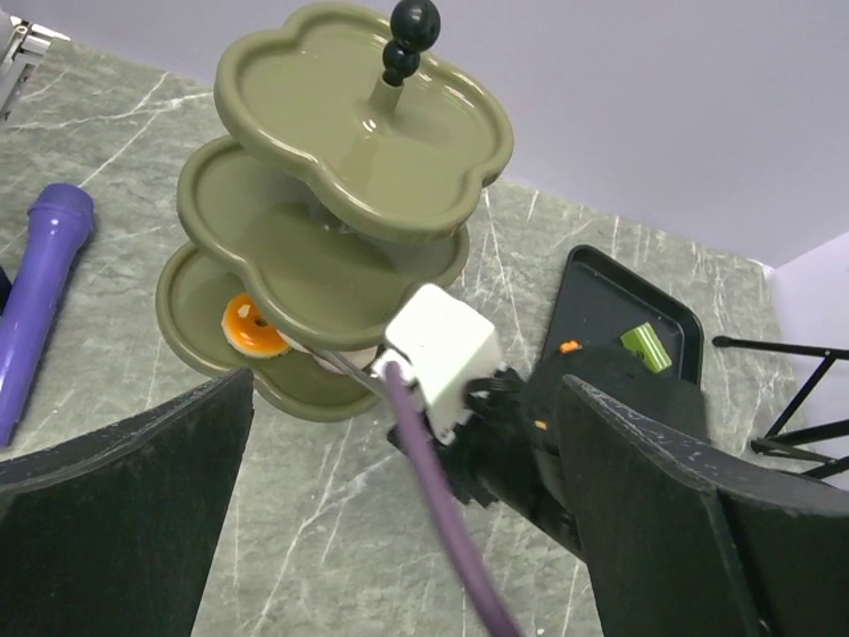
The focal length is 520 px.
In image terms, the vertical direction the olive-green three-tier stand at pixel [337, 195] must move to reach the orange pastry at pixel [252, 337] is down.
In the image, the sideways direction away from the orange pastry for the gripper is right.
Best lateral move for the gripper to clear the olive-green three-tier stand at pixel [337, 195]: right.
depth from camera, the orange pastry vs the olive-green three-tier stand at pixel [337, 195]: farther
